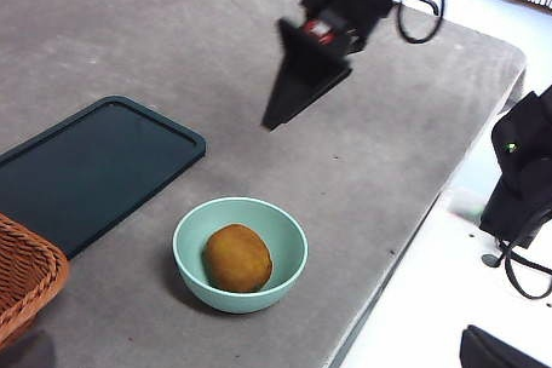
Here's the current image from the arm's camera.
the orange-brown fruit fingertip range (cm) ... 37
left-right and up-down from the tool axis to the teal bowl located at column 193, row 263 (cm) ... left: 6, down: 15
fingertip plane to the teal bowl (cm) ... 36
